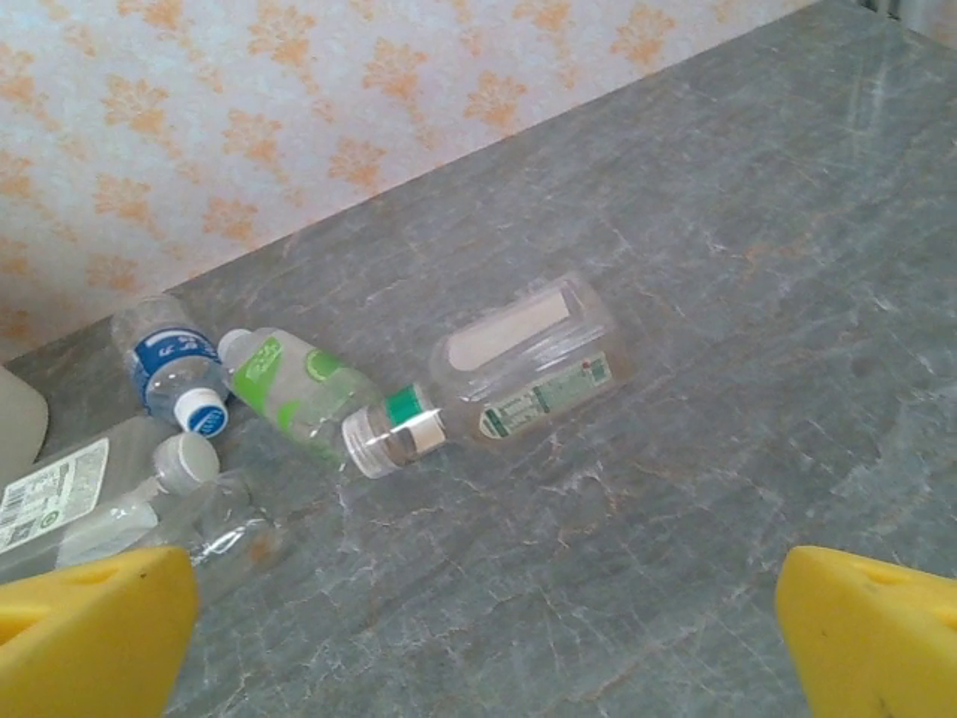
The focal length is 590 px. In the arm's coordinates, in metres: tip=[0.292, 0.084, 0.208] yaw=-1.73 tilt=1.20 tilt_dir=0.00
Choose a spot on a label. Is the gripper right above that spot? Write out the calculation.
Label: at (554, 395)
Spot straight below the gripper: below the image
Offset right in the image ≈ -0.026 m
Offset up in the image ≈ 0.156 m
Image right, in the arm's axes = (cos(yaw), sin(yaw)) = (cos(-1.73), sin(-1.73)) = (-0.159, -0.987)
Image up, in the arm's axes = (-sin(yaw), cos(yaw)) = (0.987, -0.159)
Move = offset right · image right + offset up · image up = -0.026 · (-0.159, -0.987) + 0.156 · (0.987, -0.159) = (0.158, 0.001) m
Goal = tip + move = (0.292, 0.084) + (0.158, 0.001) = (0.450, 0.085) m
Distance to move = √(0.158² + 0.001²) = 0.158 m
Lined up (within 0.02 m)? 0.158 ≥ 0.02, so no
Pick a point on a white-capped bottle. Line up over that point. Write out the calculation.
White-capped bottle: at (171, 359)
Spot straight below the gripper: below the image
Offset right in the image ≈ -0.291 m
Offset up in the image ≈ 0.232 m
Image right, in the arm's axes = (cos(yaw), sin(yaw)) = (cos(-1.73), sin(-1.73)) = (-0.159, -0.987)
Image up, in the arm's axes = (-sin(yaw), cos(yaw)) = (0.987, -0.159)
Move = offset right · image right + offset up · image up = -0.291 · (-0.159, -0.987) + 0.232 · (0.987, -0.159) = (0.275, 0.250) m
Goal = tip + move = (0.292, 0.084) + (0.275, 0.250) = (0.567, 0.334) m
Distance to move = √(0.275² + 0.250²) = 0.372 m
Lined up already (within 0.02 m)? 0.372 ≥ 0.02, so no
